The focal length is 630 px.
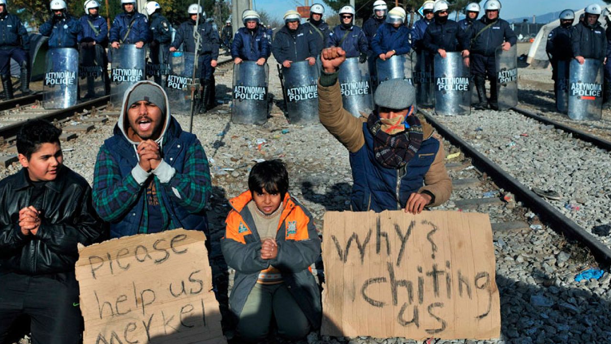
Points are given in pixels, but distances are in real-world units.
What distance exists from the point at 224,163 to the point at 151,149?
4815 mm

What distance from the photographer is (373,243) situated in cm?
382

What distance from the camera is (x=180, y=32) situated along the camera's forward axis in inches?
496

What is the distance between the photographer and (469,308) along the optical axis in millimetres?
3710

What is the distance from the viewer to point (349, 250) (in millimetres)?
3812

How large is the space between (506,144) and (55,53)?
8595mm

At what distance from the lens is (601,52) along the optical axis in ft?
39.2

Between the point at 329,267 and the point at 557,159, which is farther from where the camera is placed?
the point at 557,159

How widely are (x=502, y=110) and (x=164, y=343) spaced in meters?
11.1

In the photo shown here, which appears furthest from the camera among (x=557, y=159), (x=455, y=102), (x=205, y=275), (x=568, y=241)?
(x=455, y=102)

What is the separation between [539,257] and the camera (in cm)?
500

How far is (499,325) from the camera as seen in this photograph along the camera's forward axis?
3.68 m

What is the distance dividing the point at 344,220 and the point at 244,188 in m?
3.50

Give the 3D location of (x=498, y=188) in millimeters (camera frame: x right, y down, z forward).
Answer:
(2145, 177, 7065)

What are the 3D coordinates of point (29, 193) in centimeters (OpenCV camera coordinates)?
(-161, 13, 364)

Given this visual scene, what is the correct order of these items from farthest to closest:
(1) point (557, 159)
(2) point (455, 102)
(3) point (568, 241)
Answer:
(2) point (455, 102) > (1) point (557, 159) > (3) point (568, 241)

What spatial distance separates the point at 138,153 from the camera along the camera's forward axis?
11.6ft

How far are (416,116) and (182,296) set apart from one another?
180cm

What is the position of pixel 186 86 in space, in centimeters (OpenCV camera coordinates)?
(-233, -167, 1227)

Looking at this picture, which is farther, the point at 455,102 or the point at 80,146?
the point at 455,102

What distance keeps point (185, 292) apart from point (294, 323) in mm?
679

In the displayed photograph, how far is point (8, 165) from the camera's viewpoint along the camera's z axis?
792 centimetres

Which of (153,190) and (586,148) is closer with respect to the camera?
(153,190)
